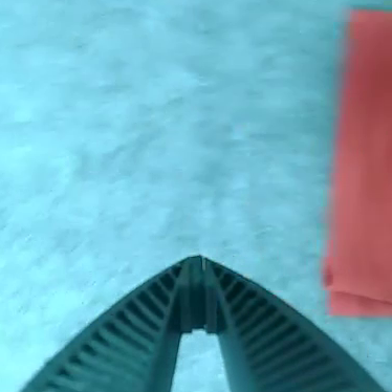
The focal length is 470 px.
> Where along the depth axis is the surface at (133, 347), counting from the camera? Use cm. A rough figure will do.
~10 centimetres.
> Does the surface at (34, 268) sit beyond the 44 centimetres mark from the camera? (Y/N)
N.
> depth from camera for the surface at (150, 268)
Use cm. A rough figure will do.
~26 centimetres.
